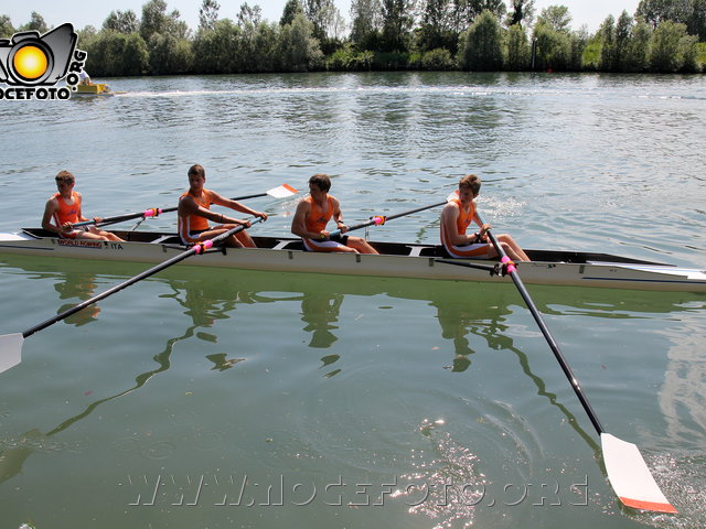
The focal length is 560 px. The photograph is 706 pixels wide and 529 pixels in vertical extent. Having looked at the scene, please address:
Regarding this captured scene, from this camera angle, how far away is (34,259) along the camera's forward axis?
10.4 metres

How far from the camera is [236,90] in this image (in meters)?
48.2

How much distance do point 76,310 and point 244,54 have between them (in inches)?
3117

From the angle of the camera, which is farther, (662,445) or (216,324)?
(216,324)

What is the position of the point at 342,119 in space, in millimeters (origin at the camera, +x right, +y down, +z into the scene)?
(-553, -7667, 29672)

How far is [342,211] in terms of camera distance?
13508 millimetres

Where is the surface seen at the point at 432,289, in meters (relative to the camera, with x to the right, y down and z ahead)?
(1.26, 0.39, 8.84)

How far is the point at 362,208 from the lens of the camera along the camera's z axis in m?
13.6

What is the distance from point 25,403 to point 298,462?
313 centimetres

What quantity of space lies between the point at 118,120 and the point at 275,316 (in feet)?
85.7

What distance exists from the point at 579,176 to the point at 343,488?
13880 millimetres

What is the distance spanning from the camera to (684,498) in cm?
455

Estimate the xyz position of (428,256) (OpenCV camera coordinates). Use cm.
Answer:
(120, -13, 894)

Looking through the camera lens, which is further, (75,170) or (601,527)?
(75,170)

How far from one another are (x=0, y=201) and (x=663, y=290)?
15.3 metres

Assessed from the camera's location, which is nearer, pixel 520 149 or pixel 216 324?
pixel 216 324

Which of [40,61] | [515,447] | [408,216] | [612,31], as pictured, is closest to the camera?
[515,447]

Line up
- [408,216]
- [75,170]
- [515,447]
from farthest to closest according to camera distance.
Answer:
[75,170] → [408,216] → [515,447]

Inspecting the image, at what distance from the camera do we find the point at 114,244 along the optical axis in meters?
9.84

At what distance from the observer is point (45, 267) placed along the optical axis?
10149 millimetres

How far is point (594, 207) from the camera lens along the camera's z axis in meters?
13.1

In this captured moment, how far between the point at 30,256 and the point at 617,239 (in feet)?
36.7

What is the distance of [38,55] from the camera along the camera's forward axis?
898 inches
